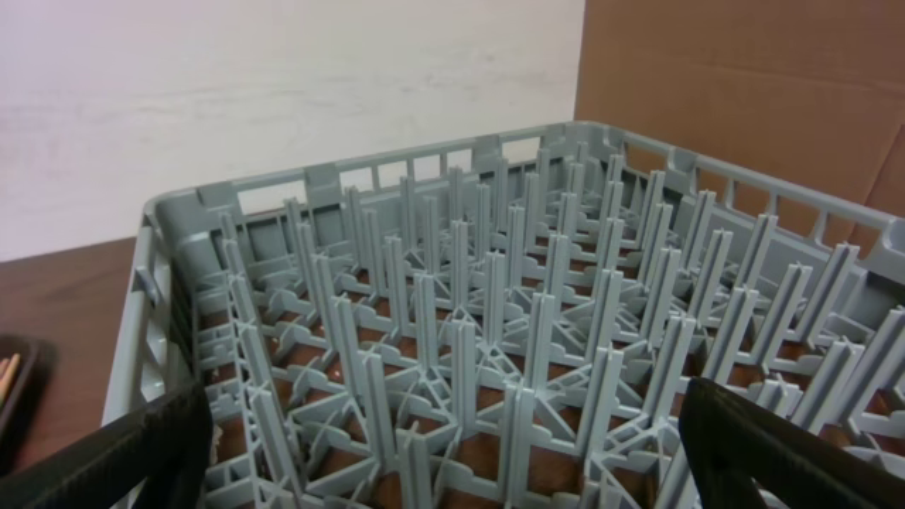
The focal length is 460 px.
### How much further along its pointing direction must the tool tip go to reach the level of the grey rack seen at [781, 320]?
8.0 inches

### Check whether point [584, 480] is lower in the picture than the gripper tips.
yes

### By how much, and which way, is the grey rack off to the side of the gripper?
right by 9.2 inches

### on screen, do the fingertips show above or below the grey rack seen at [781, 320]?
below

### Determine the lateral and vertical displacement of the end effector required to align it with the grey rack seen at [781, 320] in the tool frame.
right by 9.2 inches, down by 4.2 inches

